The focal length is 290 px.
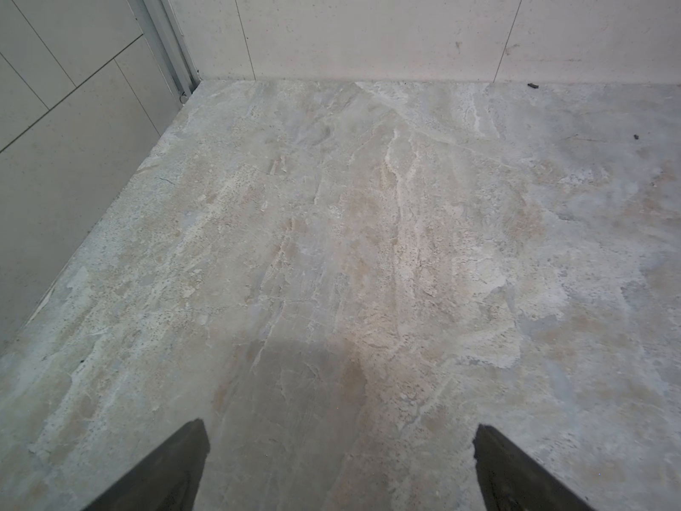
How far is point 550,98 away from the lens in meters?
0.30

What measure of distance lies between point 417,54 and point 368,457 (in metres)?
0.37

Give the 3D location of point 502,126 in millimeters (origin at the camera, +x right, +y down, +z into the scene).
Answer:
(159, -118, 275)

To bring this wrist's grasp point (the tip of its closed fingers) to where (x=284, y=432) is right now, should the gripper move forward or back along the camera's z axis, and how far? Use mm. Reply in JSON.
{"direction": "forward", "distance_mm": 53}

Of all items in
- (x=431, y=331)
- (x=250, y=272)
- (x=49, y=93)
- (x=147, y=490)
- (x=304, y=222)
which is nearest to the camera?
(x=147, y=490)

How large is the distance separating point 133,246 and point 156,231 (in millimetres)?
19

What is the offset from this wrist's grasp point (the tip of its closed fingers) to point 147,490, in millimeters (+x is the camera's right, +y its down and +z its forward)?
(-45, -3, -31)

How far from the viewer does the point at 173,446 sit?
0.247 ft

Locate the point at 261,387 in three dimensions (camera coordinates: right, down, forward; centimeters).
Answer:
(-4.4, 6.9, 16.1)

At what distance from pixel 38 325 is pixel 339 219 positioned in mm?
211

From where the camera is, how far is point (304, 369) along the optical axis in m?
0.16

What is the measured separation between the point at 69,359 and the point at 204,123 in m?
0.24

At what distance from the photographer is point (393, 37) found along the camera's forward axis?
319 millimetres

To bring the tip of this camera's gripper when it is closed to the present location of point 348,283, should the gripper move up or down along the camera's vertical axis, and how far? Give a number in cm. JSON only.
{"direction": "up", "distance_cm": 3.4}

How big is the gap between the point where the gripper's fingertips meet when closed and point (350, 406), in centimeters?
6.3

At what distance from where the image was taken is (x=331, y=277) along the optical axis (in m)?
0.20

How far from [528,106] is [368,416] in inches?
12.57

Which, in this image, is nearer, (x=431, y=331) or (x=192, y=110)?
(x=431, y=331)

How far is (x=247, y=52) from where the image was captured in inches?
13.98

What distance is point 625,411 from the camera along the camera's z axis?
142mm

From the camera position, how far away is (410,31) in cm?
31.3

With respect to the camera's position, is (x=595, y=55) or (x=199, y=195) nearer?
(x=199, y=195)

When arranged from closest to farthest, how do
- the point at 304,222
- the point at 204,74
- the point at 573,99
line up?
the point at 304,222, the point at 573,99, the point at 204,74

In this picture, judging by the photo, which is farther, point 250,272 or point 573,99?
point 573,99

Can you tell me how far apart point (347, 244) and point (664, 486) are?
0.20 m

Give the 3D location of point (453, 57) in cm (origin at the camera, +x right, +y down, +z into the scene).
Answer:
(12.9, -21.1, 32.2)

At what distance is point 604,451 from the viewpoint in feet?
0.44
